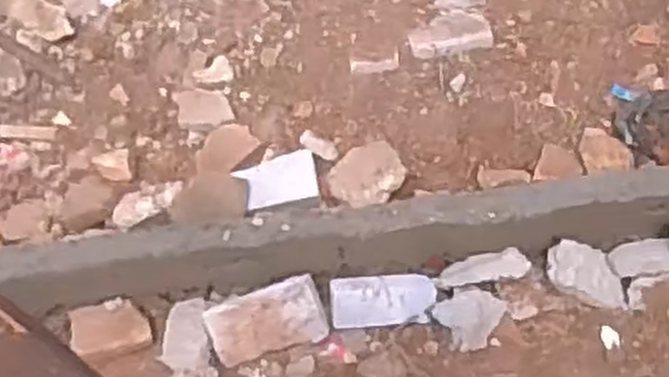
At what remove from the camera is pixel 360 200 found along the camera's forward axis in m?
1.631

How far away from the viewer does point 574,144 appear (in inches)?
66.21

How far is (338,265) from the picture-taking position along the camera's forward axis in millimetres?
1566

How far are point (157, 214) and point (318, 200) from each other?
1.017 ft

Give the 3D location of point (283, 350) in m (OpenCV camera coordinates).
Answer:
(-0.083, 0.289, 1.501)

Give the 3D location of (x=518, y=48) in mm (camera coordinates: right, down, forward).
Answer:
(412, -314, 1760)

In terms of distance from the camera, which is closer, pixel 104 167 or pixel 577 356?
pixel 577 356

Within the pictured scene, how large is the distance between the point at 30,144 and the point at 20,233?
20.1 centimetres

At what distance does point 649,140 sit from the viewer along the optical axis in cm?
163.5

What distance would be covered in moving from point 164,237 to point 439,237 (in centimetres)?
50.2

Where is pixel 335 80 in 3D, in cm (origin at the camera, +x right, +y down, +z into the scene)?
(0.8, -23.6, 177.9)

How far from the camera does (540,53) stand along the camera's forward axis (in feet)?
5.789

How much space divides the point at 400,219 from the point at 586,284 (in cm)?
37.9

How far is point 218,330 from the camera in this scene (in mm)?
1486

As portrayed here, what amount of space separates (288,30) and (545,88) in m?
0.585

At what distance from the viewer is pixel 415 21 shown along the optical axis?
1.801m

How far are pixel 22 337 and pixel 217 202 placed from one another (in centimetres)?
115.9

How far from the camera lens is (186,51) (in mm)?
1824

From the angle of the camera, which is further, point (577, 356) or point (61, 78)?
point (61, 78)

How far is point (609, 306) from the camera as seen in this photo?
1558 mm
